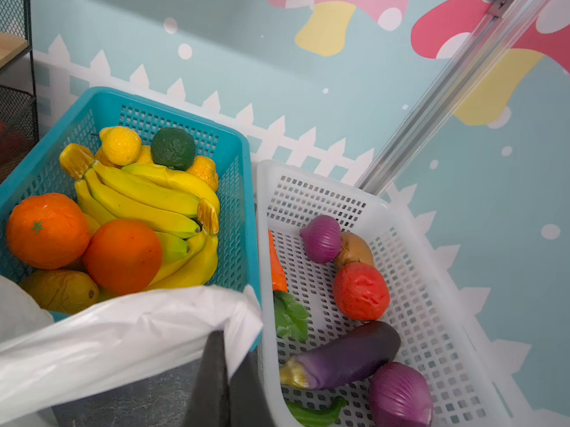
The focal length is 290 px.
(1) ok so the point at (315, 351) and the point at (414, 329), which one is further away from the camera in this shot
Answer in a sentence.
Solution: The point at (414, 329) is the more distant one.
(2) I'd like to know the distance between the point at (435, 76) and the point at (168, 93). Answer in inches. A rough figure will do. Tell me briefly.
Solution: Around 17 in.
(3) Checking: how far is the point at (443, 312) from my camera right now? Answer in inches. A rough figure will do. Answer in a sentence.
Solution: It's about 17 in away.
